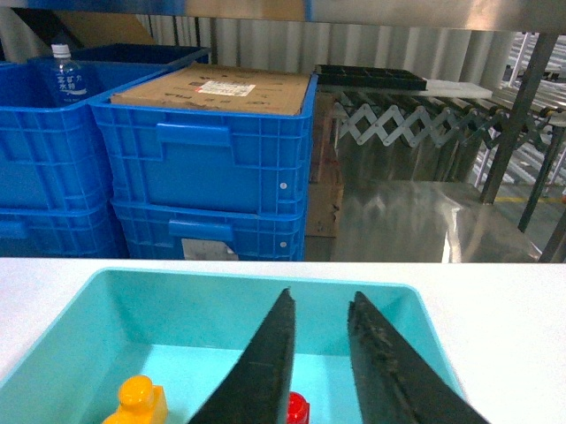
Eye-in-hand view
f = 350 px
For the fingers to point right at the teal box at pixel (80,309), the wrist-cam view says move down.
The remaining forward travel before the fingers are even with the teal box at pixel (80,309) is 15.3 centimetres.
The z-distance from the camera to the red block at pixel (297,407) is 26.1 centimetres.
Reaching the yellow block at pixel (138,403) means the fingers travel 12.6 centimetres to the left, 18.8 centimetres down and 8.6 centimetres forward.
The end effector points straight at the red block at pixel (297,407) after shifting 0.3 centimetres to the left and 18.1 centimetres down.
